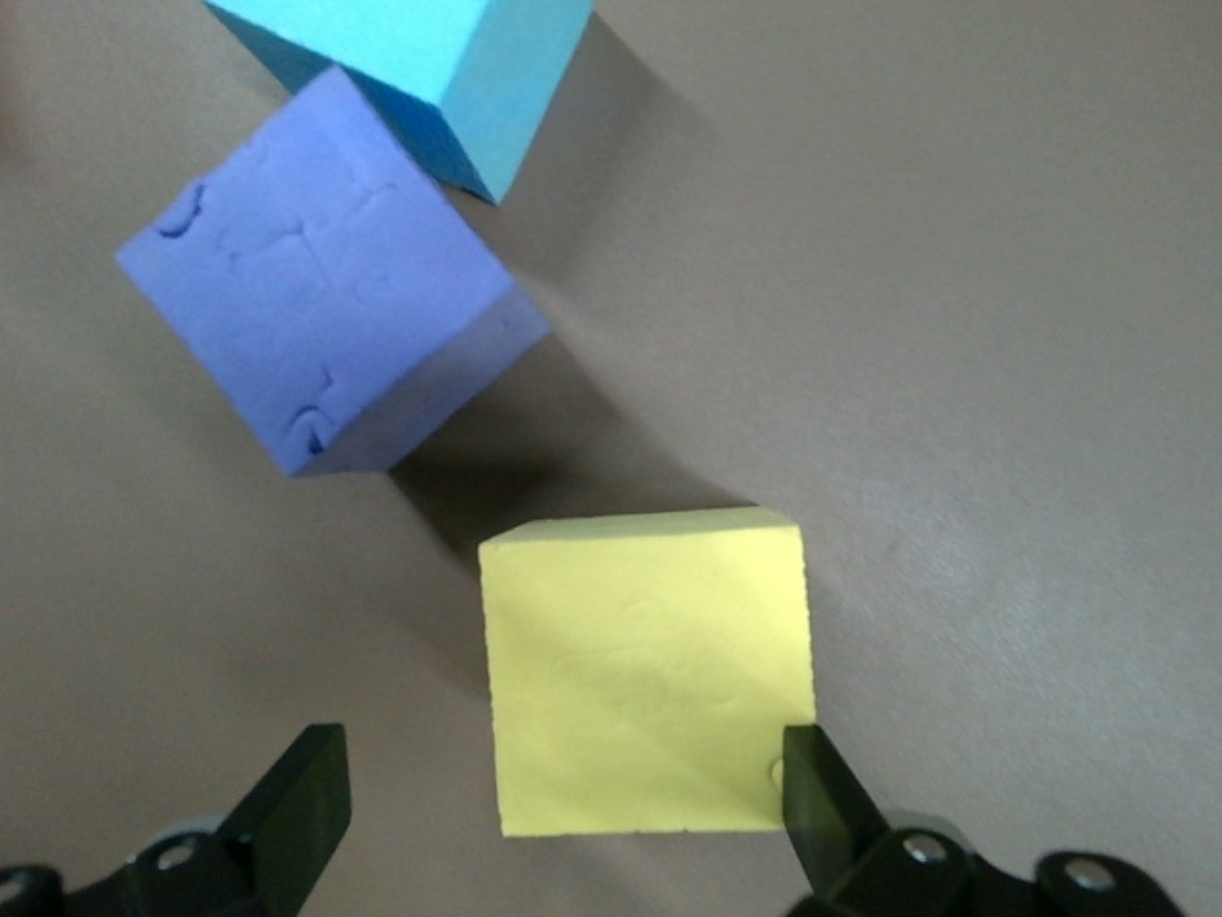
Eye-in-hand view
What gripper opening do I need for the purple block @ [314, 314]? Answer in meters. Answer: I'd say 0.060 meters.
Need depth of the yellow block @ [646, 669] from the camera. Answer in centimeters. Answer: It's about 14.3 centimeters away.
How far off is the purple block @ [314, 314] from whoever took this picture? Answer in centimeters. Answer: 14.8 centimeters or so.
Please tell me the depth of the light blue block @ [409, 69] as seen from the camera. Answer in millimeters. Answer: 148 millimeters.
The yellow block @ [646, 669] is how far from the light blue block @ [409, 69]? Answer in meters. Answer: About 0.129 meters apart.
